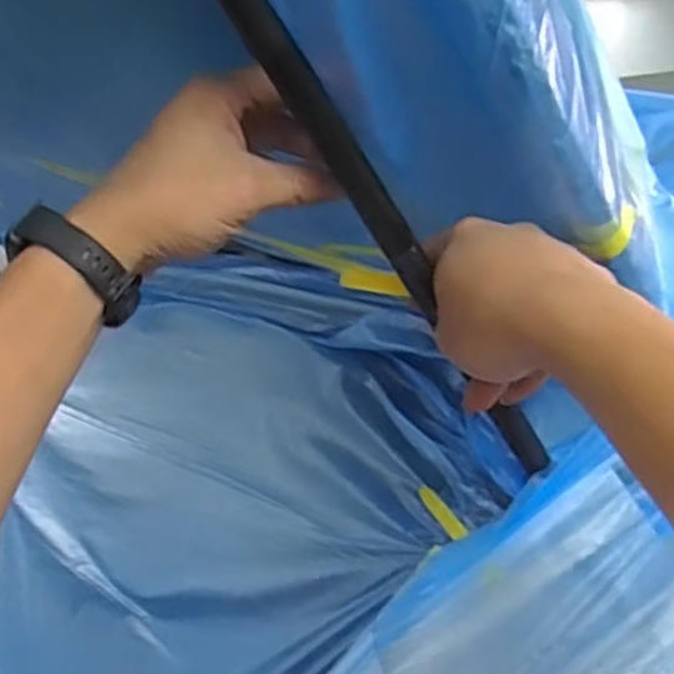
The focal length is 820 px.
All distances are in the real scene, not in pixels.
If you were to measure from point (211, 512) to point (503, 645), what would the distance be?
432 mm

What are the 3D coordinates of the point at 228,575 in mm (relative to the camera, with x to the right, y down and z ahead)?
(-95, 208, 731)

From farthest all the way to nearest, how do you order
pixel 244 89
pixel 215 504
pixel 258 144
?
pixel 215 504, pixel 258 144, pixel 244 89

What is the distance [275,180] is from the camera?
1.247ft

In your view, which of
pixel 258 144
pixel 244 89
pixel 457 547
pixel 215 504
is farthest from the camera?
pixel 215 504

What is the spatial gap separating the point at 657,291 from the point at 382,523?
0.258 meters

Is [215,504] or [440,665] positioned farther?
[215,504]

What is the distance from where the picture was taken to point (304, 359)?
78.8cm

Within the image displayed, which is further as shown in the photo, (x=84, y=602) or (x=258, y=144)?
(x=84, y=602)

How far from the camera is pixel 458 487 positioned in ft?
1.752

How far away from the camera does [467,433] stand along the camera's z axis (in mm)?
554

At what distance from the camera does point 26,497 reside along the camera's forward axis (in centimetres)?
107.4

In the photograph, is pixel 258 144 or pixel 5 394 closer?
pixel 5 394

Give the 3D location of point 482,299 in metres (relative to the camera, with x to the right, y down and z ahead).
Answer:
(0.060, -0.016, 0.336)

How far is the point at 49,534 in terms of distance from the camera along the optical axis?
3.323 feet

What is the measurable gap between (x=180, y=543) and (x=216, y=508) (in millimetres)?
61

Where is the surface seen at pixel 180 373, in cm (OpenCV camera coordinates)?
(-19.7, 4.5, 104.3)

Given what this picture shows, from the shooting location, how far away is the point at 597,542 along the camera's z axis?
0.470m

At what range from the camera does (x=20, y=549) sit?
105.7cm

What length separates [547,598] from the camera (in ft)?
1.503

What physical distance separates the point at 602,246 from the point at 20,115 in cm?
55.2

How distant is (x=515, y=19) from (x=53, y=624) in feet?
2.861

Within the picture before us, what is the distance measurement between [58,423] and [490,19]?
3.008 ft
